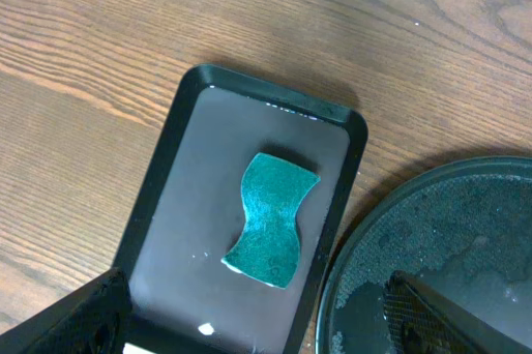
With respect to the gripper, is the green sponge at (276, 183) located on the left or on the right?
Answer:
Right.
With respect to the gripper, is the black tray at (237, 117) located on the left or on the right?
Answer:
Left.
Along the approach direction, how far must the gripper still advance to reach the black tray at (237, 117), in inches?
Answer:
10.9 in.
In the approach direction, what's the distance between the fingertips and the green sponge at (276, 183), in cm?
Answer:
21.1 cm.
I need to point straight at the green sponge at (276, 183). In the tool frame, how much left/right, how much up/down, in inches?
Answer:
0.7 in to the right and 3.2 in down.
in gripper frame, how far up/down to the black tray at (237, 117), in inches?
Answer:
1.5 in down.
